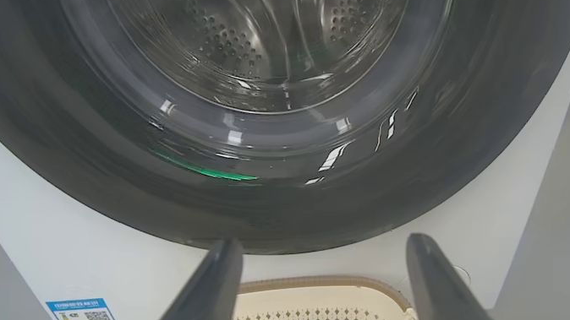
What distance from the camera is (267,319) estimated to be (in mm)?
493

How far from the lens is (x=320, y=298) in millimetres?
484

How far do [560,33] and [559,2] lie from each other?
2.2 cm

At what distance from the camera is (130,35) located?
0.364 m

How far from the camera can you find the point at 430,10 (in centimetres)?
33.5

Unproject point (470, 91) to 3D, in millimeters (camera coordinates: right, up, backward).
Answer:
(149, 55, -324)

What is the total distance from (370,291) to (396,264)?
1.77 inches

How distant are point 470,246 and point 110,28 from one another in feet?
1.396

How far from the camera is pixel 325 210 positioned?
379 mm

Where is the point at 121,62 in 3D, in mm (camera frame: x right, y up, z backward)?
(-132, 79, -361)

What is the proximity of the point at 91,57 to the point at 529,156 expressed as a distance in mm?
407

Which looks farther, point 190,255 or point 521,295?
point 521,295

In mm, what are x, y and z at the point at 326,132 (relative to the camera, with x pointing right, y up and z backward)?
(39, 25, -396)

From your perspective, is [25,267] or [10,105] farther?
[25,267]

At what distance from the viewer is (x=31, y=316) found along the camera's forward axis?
24.52 inches

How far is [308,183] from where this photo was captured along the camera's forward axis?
374mm

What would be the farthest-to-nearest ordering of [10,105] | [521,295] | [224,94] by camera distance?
1. [521,295]
2. [224,94]
3. [10,105]

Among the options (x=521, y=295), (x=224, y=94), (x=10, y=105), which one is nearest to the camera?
(x=10, y=105)

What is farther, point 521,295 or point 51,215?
point 521,295

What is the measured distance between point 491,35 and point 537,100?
2.56 inches

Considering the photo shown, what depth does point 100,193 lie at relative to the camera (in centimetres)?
37.2

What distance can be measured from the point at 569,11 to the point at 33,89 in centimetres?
39.4

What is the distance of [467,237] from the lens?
46.0 cm
